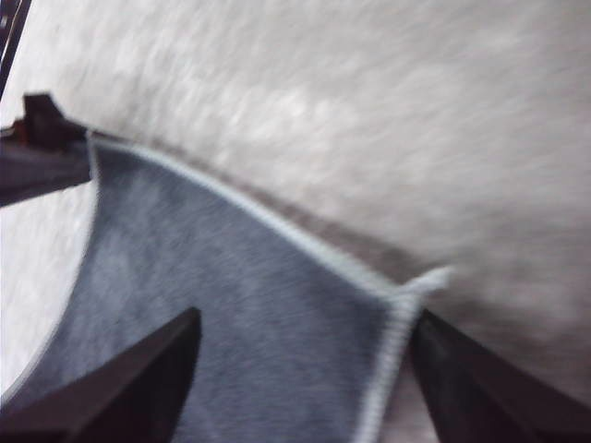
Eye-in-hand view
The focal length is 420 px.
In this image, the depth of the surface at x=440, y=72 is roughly 13.9 cm.
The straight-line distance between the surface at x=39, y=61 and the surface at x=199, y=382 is 53.9 cm.
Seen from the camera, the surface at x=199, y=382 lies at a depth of 19.1 cm.
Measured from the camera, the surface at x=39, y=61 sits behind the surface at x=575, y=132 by 43.5 cm.
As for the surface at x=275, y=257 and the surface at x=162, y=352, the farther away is the surface at x=275, y=257.
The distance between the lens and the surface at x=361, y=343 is 13.7 cm.
